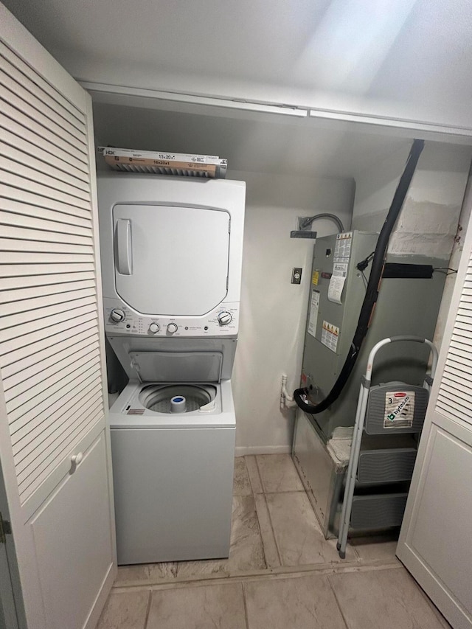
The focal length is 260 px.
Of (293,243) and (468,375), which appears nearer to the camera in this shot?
(468,375)

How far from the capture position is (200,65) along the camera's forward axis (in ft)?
3.28

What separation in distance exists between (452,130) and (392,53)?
1.87ft

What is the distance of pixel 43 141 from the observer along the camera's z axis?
2.48ft

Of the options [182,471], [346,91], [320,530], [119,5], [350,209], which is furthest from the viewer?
[350,209]

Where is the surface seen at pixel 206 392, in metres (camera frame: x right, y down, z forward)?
(-0.18, 0.49, 1.66)

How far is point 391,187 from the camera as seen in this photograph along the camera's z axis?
61.1 inches

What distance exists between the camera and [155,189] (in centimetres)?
126

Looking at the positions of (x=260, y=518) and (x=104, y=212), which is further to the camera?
(x=260, y=518)

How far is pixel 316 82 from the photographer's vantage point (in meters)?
1.04

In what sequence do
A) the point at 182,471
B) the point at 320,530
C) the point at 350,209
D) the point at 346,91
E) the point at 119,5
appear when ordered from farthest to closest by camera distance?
the point at 350,209
the point at 320,530
the point at 182,471
the point at 346,91
the point at 119,5

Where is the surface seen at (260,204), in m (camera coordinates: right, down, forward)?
(0.18, -0.81, 1.94)

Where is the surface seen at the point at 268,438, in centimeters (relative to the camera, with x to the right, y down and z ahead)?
(29, 110, 234)

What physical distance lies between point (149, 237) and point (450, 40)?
1.29 meters

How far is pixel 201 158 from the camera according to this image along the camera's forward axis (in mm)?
1203

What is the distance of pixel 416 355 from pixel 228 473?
1.30m

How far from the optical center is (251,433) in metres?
2.32

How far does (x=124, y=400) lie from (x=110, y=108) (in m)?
1.45

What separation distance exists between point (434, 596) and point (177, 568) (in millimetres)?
1299

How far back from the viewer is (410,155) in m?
1.42

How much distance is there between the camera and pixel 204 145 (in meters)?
1.61

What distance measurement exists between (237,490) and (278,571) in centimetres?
58
